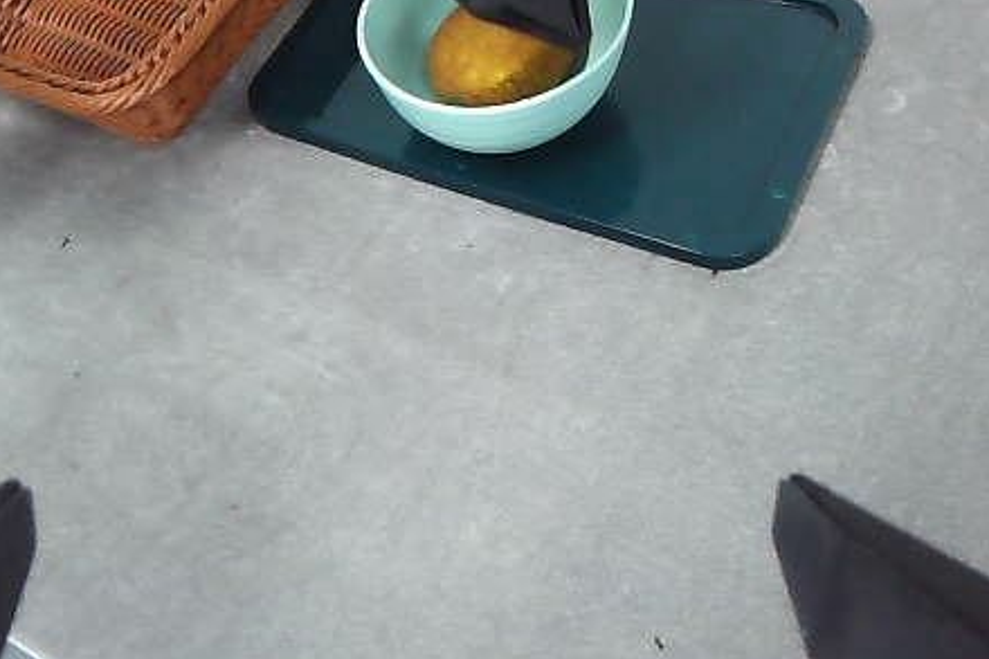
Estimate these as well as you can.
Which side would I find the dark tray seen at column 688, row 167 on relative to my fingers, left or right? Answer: Hmm, right.
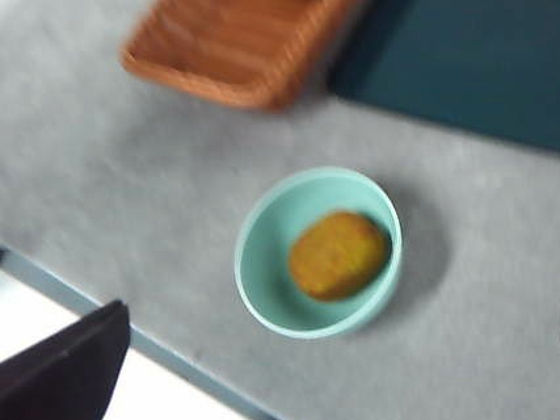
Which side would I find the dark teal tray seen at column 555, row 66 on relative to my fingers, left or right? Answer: Hmm, right.
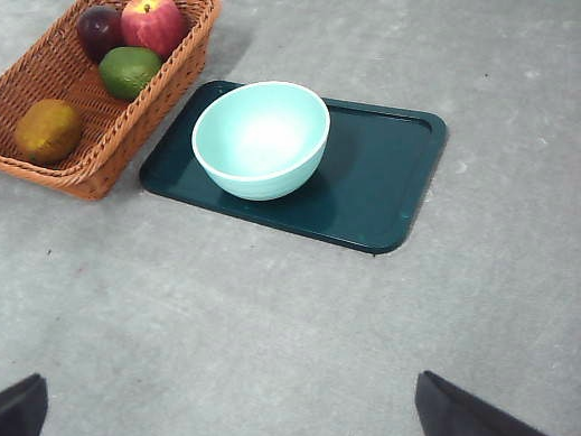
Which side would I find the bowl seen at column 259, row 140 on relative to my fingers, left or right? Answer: Hmm, right.
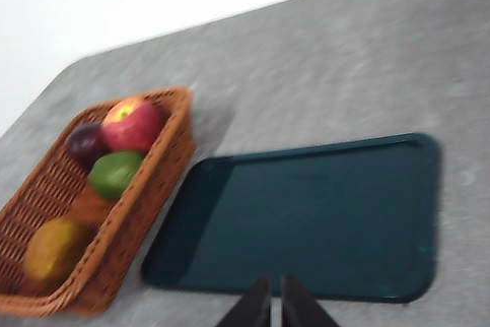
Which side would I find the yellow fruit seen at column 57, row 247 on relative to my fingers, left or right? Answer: Hmm, left.
